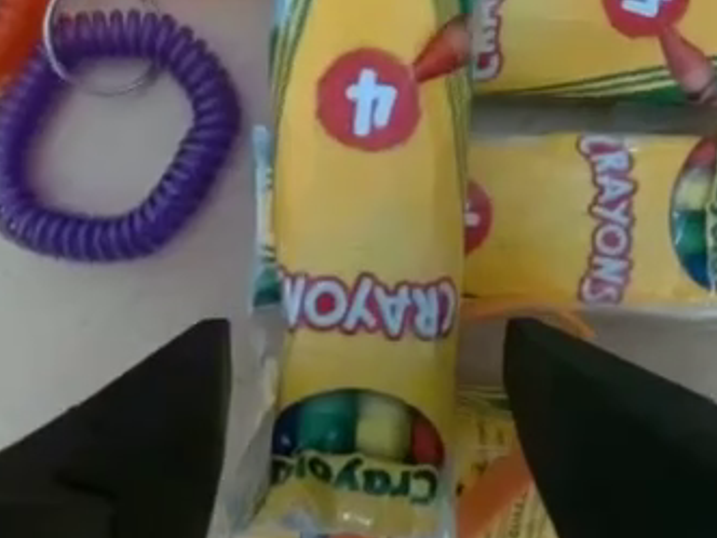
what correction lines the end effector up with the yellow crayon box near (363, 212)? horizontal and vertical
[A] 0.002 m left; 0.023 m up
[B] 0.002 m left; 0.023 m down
[A] 0.002 m left; 0.023 m up
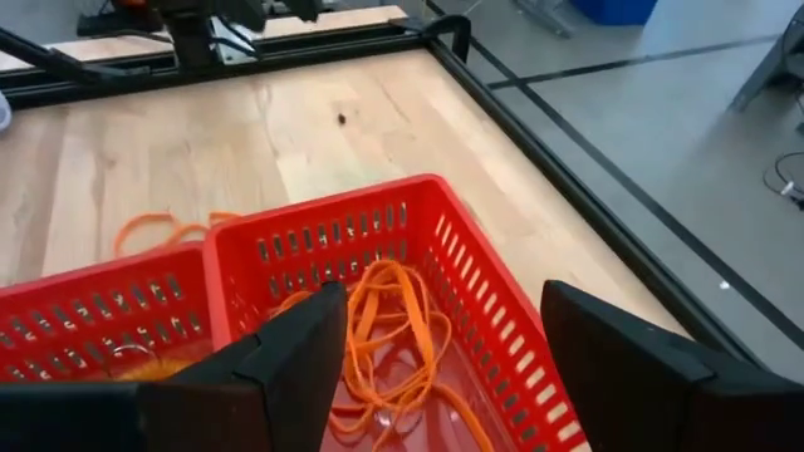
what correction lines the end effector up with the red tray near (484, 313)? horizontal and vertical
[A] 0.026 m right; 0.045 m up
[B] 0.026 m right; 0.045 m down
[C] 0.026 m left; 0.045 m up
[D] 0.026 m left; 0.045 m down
[B] 0.026 m right; 0.045 m down
